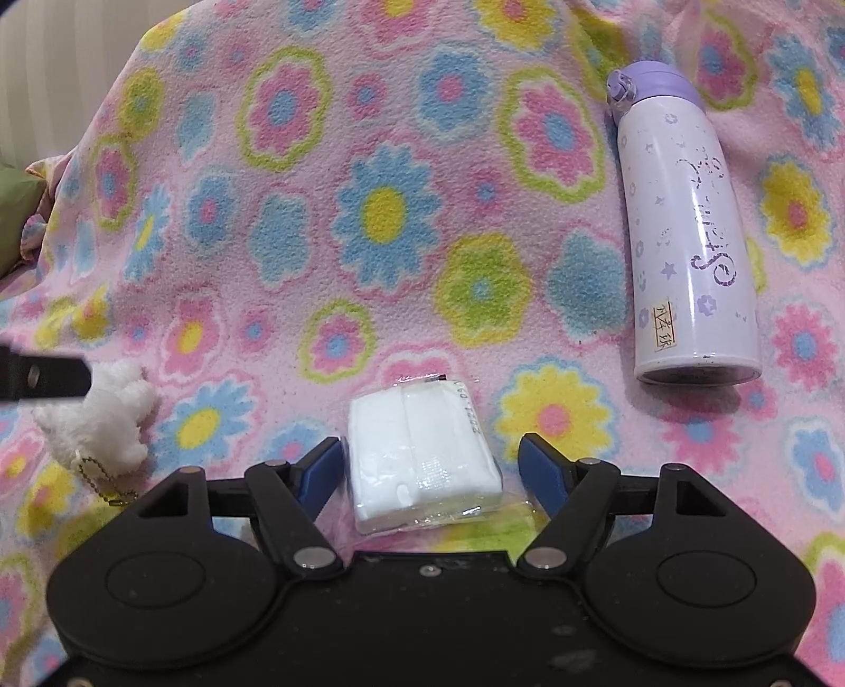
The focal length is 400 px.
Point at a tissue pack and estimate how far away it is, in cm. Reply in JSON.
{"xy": [422, 460], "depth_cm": 11.8}
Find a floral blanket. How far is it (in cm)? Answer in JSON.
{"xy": [371, 211], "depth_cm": 20.6}
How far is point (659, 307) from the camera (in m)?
0.15
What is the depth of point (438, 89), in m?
0.18
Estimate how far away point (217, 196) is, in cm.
21.6
